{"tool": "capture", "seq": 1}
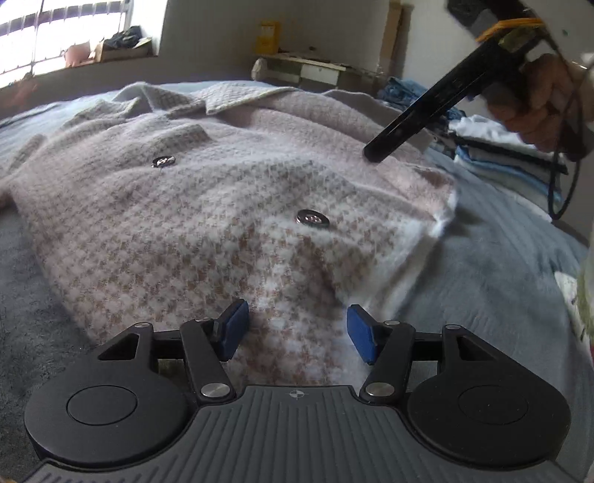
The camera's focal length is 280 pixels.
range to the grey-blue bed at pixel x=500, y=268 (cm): 24.6
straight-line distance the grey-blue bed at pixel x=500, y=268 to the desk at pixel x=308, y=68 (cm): 169.5
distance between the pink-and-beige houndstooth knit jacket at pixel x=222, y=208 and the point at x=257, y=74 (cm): 133.6
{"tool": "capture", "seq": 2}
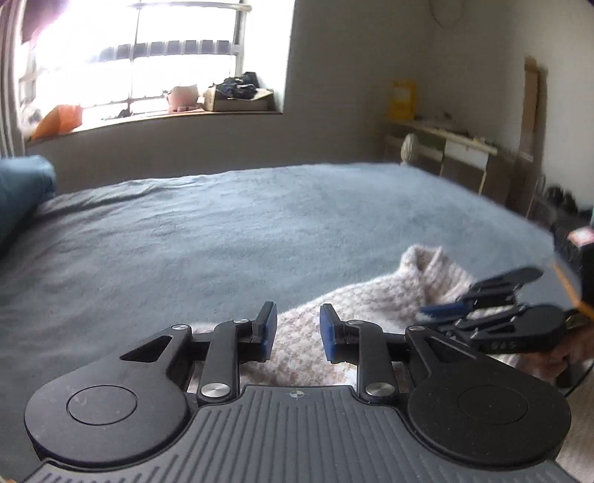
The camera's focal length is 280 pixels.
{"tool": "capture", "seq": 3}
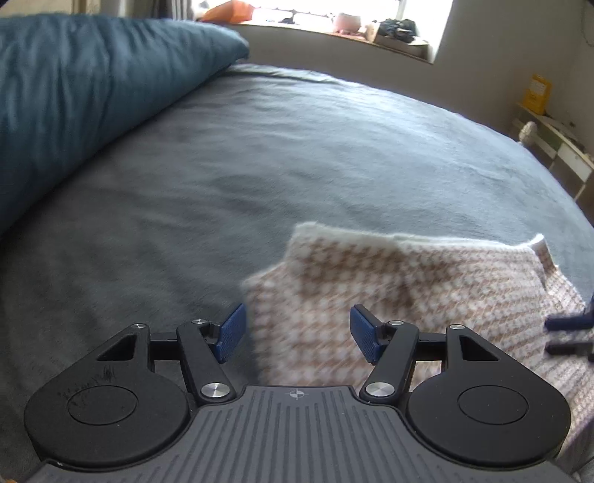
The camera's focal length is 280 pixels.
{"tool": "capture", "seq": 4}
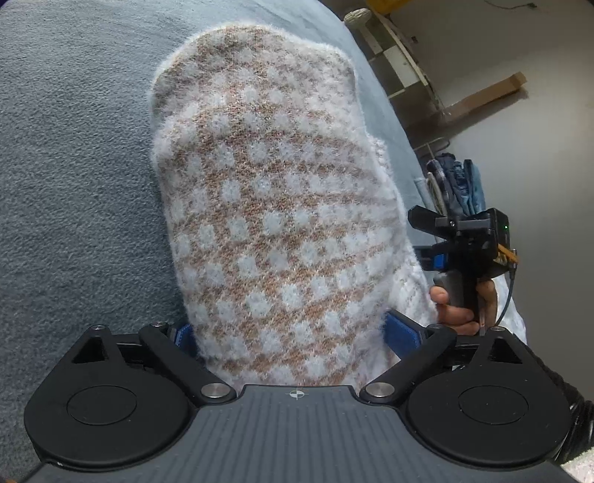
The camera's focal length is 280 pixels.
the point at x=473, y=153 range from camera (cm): 148.2
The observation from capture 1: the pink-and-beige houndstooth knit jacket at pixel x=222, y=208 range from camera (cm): 21.5
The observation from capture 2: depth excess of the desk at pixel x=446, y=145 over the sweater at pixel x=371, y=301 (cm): 110.1
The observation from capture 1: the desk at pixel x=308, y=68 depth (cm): 149.6
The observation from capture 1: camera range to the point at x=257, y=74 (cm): 123.5
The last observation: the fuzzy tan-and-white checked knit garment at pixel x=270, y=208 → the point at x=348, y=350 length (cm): 7.3
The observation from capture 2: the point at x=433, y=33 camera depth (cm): 148.8
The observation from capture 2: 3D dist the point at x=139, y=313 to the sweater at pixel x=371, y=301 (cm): 25.0
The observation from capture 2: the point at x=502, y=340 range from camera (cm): 15.6
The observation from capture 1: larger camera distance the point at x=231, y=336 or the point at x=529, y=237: point at x=529, y=237
